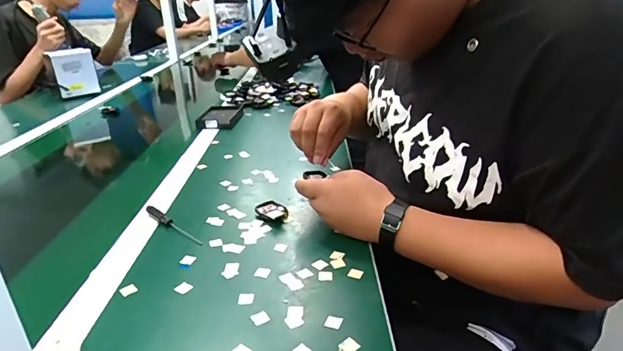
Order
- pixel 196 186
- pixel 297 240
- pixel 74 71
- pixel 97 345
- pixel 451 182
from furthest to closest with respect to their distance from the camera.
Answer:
pixel 74 71
pixel 196 186
pixel 297 240
pixel 451 182
pixel 97 345

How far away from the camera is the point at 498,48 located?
490mm

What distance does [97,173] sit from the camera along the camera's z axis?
1.91 m

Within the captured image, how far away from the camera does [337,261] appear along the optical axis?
52.8 cm

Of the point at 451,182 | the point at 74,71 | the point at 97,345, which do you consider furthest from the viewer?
the point at 74,71

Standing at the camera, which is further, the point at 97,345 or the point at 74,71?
the point at 74,71

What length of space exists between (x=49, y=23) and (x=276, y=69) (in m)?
1.42

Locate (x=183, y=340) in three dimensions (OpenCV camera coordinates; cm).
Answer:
(-12.3, 15.8, 41.1)

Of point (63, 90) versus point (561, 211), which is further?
point (63, 90)

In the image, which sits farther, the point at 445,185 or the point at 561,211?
the point at 445,185

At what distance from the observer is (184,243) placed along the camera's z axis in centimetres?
56.7

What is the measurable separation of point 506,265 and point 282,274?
0.836 ft

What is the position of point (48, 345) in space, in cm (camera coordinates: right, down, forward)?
(-25.2, 16.2, 41.1)

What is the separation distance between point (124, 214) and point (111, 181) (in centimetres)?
17.0

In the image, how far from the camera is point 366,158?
747 millimetres

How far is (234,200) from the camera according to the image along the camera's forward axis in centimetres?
68.9

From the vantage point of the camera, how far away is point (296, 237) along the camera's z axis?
591mm

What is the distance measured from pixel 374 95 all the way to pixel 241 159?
303 mm

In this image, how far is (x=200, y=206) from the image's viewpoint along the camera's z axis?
665 mm

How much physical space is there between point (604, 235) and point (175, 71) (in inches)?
85.79

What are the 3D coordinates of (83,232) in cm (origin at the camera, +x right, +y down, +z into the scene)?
(-106.1, 26.5, 200.3)

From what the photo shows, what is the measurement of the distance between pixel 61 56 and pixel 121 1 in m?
0.55

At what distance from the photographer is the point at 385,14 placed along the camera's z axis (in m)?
0.44
